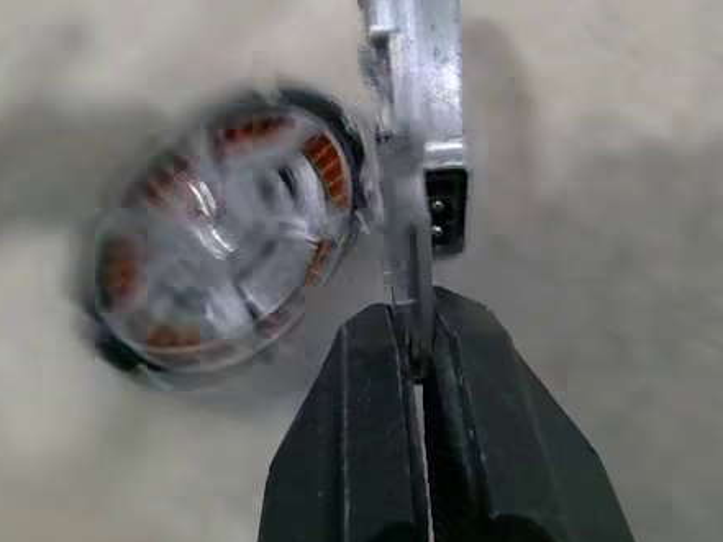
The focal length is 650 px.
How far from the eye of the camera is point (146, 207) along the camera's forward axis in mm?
181

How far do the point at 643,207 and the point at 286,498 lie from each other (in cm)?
11.7

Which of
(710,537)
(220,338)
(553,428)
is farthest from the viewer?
(220,338)

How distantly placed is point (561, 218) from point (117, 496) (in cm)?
12.7

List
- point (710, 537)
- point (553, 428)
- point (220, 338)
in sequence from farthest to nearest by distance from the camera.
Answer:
point (220, 338)
point (710, 537)
point (553, 428)

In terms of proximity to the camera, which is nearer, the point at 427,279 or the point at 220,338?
the point at 427,279

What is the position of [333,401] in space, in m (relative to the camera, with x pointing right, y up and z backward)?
(-0.003, -0.015, -0.072)

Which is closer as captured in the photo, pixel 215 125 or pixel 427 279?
pixel 427 279

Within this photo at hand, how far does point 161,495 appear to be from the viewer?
0.153m

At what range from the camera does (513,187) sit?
16.4 cm

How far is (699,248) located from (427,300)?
8.3cm

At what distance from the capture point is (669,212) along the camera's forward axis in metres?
0.145

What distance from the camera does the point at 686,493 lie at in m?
0.116

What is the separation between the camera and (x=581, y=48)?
17.5cm

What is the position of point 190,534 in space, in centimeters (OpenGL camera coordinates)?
(-3.9, -6.0, -14.6)

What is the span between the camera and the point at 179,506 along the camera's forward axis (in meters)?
0.150

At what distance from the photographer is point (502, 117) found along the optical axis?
176 millimetres

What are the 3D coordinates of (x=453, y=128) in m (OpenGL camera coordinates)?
(0.013, 0.020, -0.092)

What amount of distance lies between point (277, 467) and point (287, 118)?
0.127 metres

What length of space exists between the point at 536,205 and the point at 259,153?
0.075 meters

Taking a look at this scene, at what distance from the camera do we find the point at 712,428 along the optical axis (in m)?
0.121

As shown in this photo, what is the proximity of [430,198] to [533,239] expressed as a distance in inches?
2.83

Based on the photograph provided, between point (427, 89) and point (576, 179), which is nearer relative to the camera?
point (427, 89)
